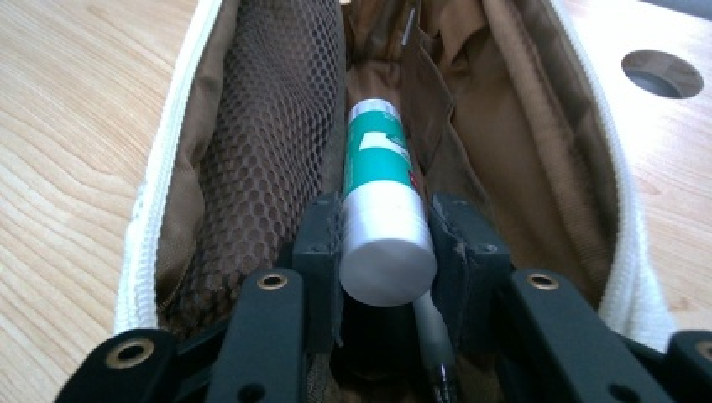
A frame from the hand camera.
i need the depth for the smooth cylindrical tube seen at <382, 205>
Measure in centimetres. 9.2 centimetres.
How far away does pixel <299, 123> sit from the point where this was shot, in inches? 4.9 inches.
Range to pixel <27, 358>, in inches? 5.9 inches.
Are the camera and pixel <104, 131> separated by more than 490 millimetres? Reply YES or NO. NO.
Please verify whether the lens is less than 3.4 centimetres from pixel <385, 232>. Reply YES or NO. NO.
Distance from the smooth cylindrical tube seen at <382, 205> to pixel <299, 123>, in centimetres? 5.0 centimetres.
